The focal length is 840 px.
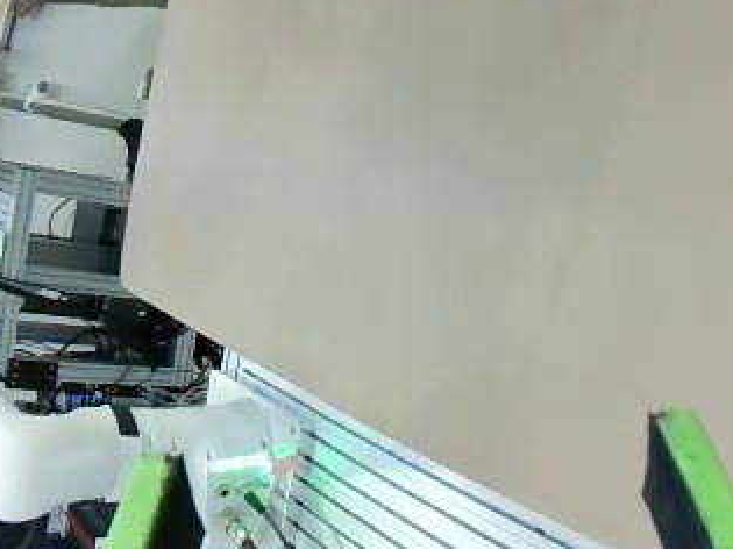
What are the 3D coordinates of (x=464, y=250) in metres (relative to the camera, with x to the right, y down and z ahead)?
(0.072, -0.018, 0.616)

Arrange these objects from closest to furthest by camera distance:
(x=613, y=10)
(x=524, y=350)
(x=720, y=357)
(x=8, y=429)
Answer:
(x=720, y=357) < (x=613, y=10) < (x=524, y=350) < (x=8, y=429)

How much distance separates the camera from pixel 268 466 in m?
1.02

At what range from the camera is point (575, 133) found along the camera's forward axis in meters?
0.54

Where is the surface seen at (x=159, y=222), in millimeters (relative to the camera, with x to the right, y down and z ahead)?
(-266, -64, 1054)

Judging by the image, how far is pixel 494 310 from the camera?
58.7 centimetres

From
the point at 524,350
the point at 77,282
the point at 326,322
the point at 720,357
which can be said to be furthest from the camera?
the point at 77,282

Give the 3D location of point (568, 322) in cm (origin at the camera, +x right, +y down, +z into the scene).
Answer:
(13.1, 3.2, 53.5)

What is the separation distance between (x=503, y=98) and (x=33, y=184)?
6.501 ft

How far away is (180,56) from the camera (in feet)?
3.49

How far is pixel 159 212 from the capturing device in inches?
41.62

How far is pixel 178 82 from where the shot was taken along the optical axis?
105.4cm

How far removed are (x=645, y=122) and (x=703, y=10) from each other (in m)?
0.08

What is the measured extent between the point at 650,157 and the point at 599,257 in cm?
7.2

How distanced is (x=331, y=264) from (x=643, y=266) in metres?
0.32

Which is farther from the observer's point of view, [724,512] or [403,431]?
[403,431]

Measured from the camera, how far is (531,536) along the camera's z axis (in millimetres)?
724

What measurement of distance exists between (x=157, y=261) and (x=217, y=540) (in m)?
0.37

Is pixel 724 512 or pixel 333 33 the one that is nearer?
pixel 724 512

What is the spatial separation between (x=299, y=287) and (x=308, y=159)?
12.2 centimetres

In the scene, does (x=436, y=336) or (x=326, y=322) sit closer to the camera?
(x=436, y=336)

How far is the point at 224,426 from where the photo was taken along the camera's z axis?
3.410ft

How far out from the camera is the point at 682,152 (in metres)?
0.47
